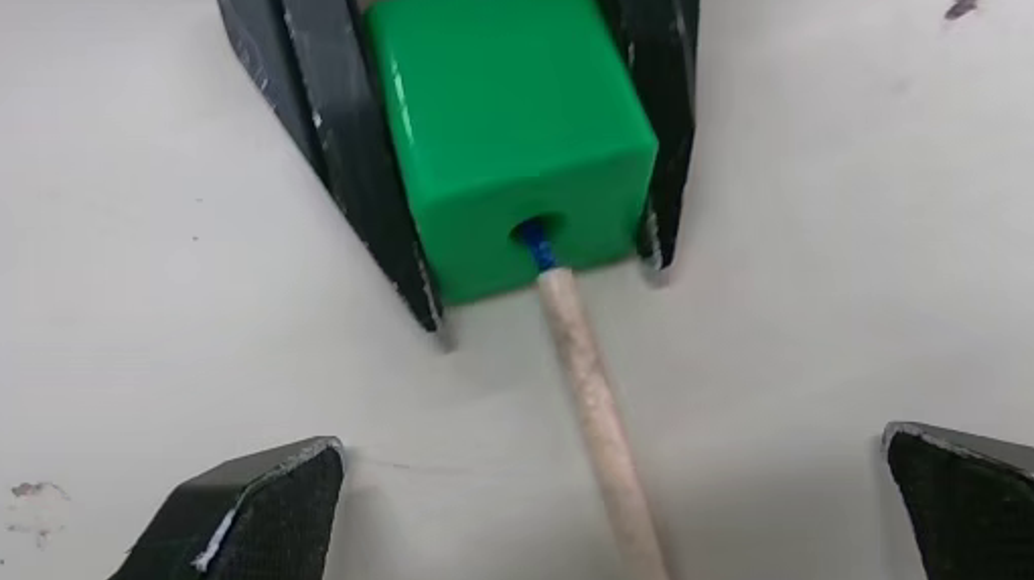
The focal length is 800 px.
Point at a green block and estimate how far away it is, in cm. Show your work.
Pixel: (513, 110)
Edge pixels: (398, 158), (635, 96)
Span in the image = sqrt((635 - 398)**2 + (158 - 96)**2) = 245 px
Physical span ~ 2.8 cm
Distance from the camera = focal length * physical span / span in the image = 800 * 2.8 / 245 = 9.1 cm
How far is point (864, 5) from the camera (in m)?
0.121
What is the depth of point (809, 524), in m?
0.100
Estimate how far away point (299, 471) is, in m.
0.086
